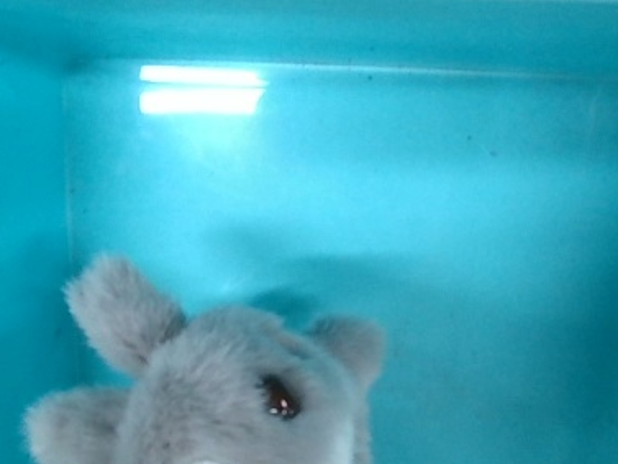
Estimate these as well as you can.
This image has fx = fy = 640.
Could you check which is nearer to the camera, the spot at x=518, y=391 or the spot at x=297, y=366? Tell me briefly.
the spot at x=297, y=366
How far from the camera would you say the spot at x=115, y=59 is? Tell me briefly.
Estimated at 8.0 inches.
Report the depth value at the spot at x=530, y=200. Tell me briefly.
I'd estimate 8.0 inches.
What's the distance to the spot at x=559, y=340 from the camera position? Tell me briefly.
Roughly 8.4 inches from the viewpoint.
